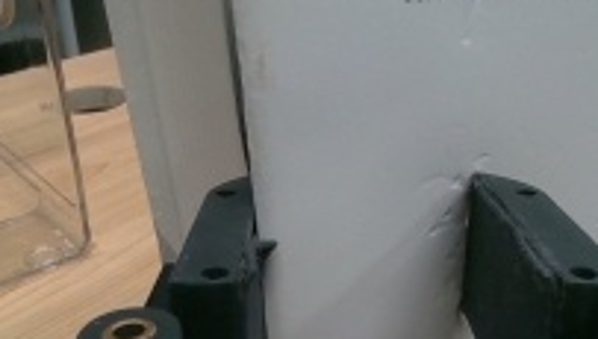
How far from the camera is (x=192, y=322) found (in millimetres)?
69

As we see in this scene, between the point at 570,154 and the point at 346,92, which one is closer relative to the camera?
the point at 346,92

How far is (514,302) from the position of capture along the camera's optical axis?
3.06 inches

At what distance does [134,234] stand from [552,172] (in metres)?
0.226

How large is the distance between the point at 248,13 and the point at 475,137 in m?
0.039

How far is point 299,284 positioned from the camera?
0.269 ft

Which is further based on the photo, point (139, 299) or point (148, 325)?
point (139, 299)

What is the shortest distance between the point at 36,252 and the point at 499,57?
0.241 meters

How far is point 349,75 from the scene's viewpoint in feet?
0.263

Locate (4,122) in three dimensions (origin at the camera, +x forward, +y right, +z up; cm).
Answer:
(30.1, -13.8, 2.2)

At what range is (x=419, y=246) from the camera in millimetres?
91

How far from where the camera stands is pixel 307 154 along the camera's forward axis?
0.079 metres

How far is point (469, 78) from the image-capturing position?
90 millimetres

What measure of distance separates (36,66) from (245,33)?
0.209 m

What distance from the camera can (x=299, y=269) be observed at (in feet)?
0.267

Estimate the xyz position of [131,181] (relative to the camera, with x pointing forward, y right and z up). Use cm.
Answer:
(33.8, -8.8, -0.6)

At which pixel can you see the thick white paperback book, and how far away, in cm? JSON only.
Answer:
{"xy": [508, 60], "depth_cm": 9.4}
